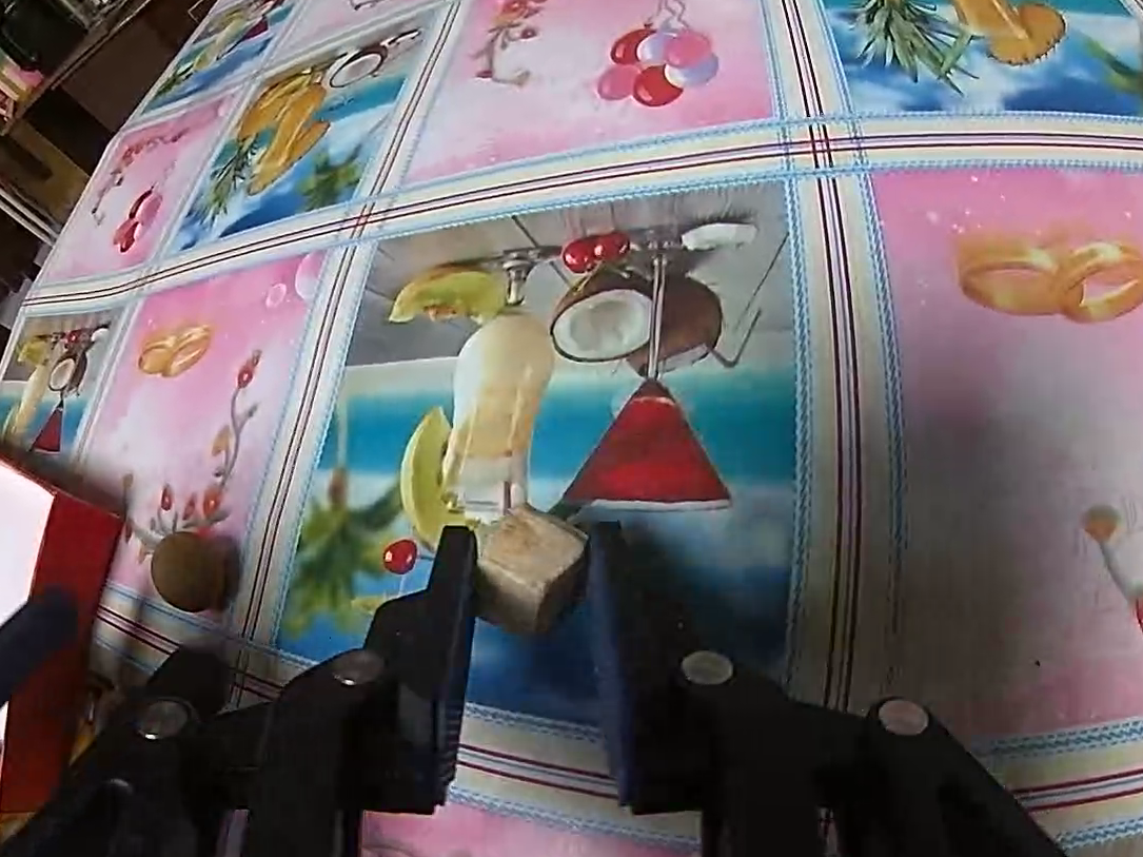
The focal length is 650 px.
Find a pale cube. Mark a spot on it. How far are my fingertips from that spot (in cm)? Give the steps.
Where the fingertips would meet: pixel (531, 563), depth: about 12.9 cm
Pale cube: pixel (530, 566), depth: about 11.2 cm
Ahead = object depth - fingertip depth = 11.2 - 12.9 = -1.7 cm
Right of the fingertips: about 0.0 cm
Down from the fingertips: about -0.4 cm
Total distance = sqrt(ahead^2 + right^2 + down^2) = sqrt((-1.7)^2 + 0.0^2 + (-0.4)^2) = 1.7 cm
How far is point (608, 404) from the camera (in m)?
0.14
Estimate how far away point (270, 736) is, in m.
0.06
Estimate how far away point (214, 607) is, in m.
0.16
